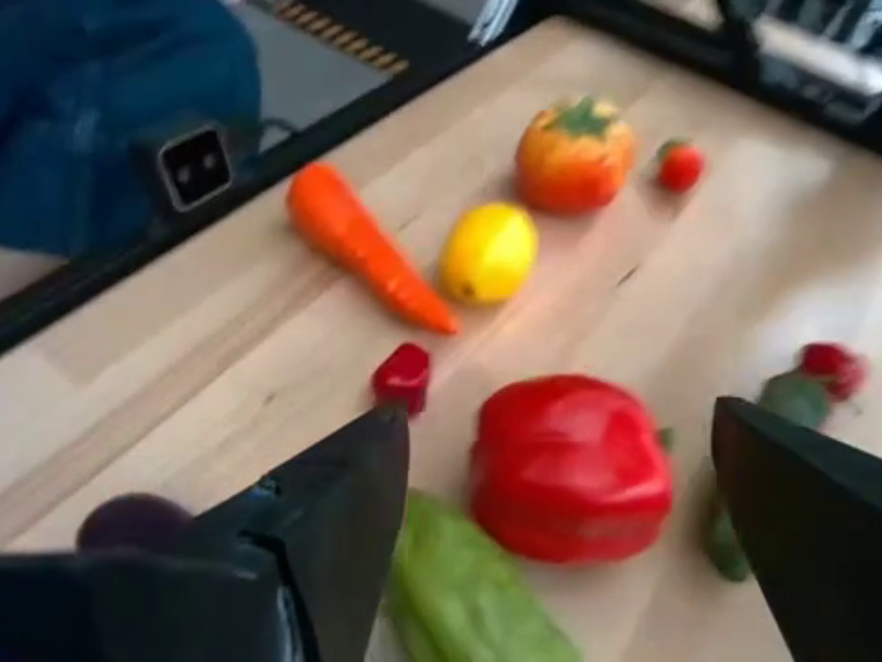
Tell me the sideways distance I'd have to cover to line up with the red pepper.
Answer:
Just about 2.0 cm to the right.
Going 5.6 cm along the direction the fingers point: short of the red pepper still? Return a boolean.
Answer:
true
Quick one: in the hand's frame, is the red pepper up or down from the tool line, and how far?
Answer:
Looks like 7.9 cm down.
